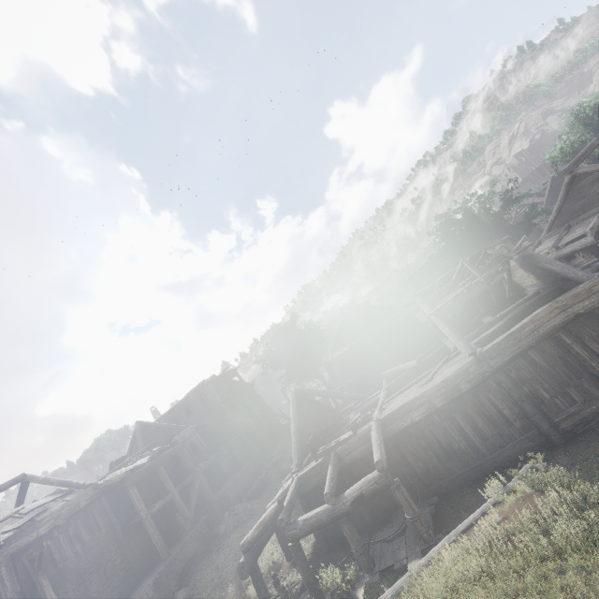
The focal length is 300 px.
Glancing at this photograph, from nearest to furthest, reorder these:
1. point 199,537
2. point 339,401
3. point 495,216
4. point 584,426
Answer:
point 584,426 → point 199,537 → point 495,216 → point 339,401

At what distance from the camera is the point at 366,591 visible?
9.21 meters

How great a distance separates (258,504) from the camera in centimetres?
2055

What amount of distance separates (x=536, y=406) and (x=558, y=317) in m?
3.12

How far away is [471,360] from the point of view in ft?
36.4

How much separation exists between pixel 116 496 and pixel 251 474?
9741 mm

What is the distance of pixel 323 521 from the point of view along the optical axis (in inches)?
407

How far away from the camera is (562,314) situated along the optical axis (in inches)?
400

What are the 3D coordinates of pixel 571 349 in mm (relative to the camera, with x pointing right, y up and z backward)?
(9050, -1667, -9969)

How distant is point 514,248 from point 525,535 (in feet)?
39.1

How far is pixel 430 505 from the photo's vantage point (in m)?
10.9

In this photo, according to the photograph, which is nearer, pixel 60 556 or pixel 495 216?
pixel 60 556

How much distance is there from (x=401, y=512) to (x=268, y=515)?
5.05 metres

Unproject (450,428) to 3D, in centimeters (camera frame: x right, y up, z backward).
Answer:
(564, -480, -1117)

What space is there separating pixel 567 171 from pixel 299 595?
2377 cm

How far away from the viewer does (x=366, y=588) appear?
9.25 metres

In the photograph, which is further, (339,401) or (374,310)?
(339,401)

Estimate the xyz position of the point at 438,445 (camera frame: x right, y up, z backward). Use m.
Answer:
(5.22, -5.47, -11.26)

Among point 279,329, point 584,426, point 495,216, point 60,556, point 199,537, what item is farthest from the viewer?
point 279,329

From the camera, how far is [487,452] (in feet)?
35.0

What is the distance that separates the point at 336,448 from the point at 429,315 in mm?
7251

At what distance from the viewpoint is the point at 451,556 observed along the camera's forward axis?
475 cm
